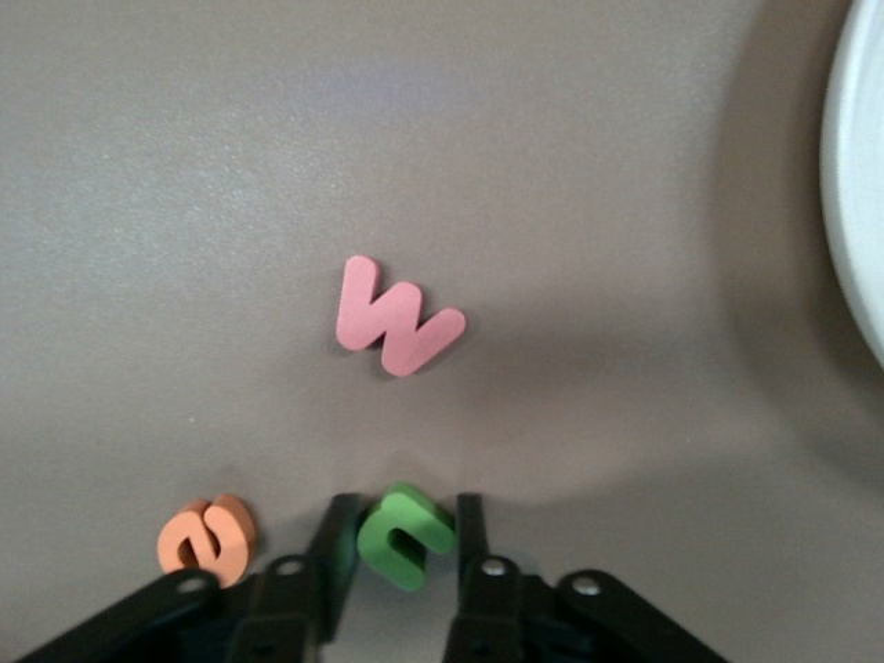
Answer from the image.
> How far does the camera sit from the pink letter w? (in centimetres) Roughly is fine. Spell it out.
fifteen centimetres
